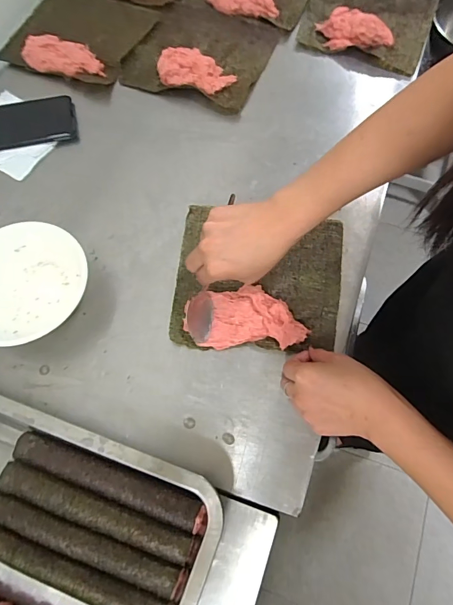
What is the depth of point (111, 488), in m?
0.384
